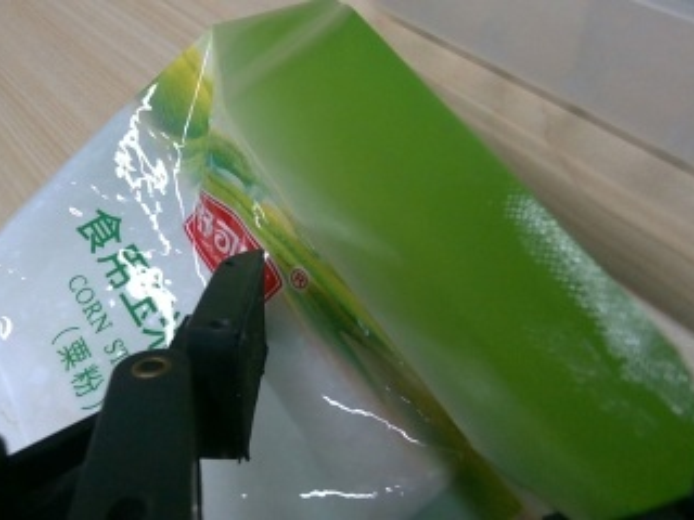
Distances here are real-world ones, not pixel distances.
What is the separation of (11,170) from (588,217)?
215 mm

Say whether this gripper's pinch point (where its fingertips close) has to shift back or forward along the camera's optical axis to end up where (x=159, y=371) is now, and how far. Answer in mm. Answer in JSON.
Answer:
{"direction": "back", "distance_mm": 51}

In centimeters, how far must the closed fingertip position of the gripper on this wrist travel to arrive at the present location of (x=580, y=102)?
7.9

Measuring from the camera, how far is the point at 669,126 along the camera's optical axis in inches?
4.48

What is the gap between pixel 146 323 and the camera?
89mm

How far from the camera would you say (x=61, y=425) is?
8.8cm

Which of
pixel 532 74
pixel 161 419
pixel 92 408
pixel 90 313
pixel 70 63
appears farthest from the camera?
pixel 70 63

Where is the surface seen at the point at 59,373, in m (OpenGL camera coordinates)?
(-0.067, -0.027, -0.104)

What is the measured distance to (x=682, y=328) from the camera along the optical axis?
0.11 metres

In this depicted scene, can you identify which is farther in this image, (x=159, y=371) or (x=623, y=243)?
(x=623, y=243)

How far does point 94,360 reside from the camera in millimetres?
103

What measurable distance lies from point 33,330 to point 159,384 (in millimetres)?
72

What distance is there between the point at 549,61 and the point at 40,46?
0.22m

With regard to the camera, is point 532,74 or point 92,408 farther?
point 532,74

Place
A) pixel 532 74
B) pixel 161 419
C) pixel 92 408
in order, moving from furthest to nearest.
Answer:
pixel 532 74 → pixel 92 408 → pixel 161 419

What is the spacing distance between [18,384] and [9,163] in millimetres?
131

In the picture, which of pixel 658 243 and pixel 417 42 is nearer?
pixel 658 243

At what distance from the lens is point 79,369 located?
104 millimetres

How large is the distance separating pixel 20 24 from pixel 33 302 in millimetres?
182

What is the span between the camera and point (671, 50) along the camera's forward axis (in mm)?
103

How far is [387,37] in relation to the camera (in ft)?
0.51

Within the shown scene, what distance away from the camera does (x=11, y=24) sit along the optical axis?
0.713 ft

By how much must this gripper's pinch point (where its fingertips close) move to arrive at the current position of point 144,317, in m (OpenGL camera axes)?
(-0.039, -0.005, 0.023)

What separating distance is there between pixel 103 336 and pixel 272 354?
46mm

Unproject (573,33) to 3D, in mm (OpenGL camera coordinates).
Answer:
(53, 54, -116)

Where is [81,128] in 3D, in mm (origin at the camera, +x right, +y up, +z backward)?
(-108, 53, -182)

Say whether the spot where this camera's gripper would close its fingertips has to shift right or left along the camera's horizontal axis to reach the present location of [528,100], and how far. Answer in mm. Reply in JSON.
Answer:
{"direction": "right", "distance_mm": 51}
